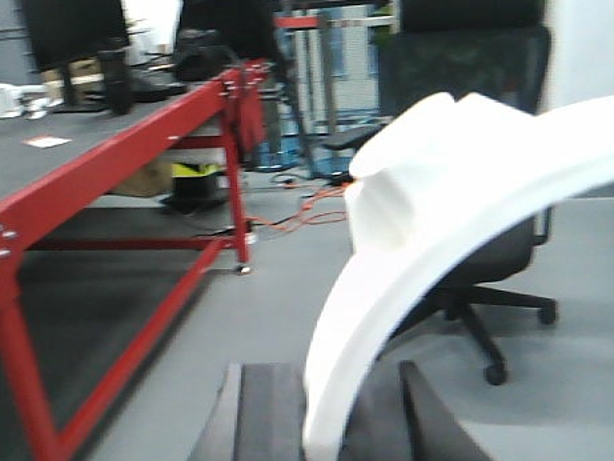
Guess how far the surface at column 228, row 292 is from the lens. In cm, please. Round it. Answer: 248 cm
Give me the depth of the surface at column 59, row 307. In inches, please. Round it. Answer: 99 in
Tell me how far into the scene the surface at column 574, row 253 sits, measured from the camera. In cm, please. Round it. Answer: 244 cm
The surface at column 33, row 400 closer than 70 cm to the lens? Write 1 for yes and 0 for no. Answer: 0
